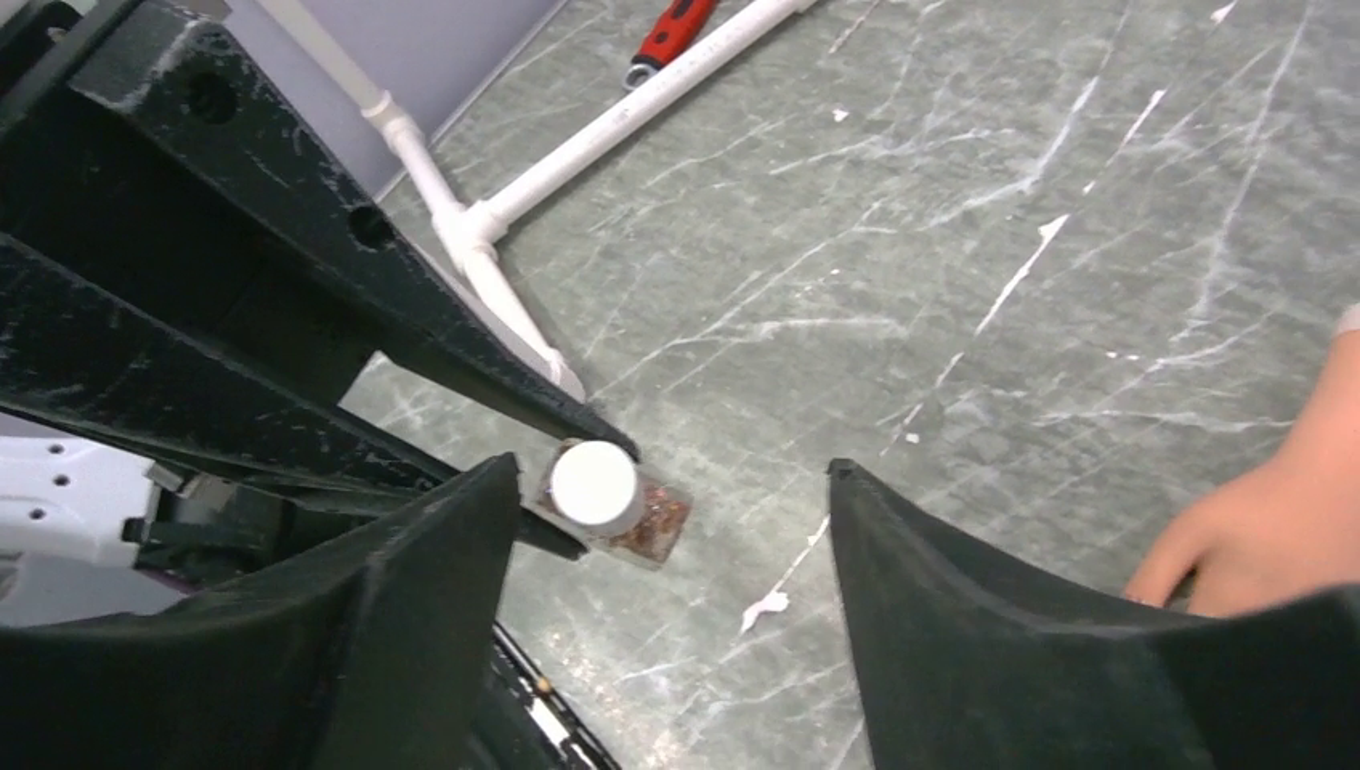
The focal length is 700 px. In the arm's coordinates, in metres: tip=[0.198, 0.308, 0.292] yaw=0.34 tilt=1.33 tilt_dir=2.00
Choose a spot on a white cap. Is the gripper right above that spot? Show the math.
White cap: pixel (592, 482)
Where the gripper would land: (665, 469)
Gap right in the picture: about -0.006 m
Gap up in the picture: about -0.008 m
Picture right, in the arm's axes = (cos(yaw), sin(yaw)) = (cos(0.34), sin(0.34)) = (0.943, 0.333)
Picture up, in the arm's axes = (-sin(yaw), cos(yaw)) = (-0.333, 0.943)
Move = gap right * picture right + gap up * picture up = -0.006 * (0.943, 0.333) + (-0.008) * (-0.333, 0.943) = (-0.003, -0.010) m
Goal = tip + move = (0.198, 0.308) + (-0.003, -0.010) = (0.195, 0.298) m
Distance to move = sqrt((-0.003)^2 + (-0.010)^2) = 0.010 m
Lined up (within 0.02 m)? 0.010 < 0.02, so yes
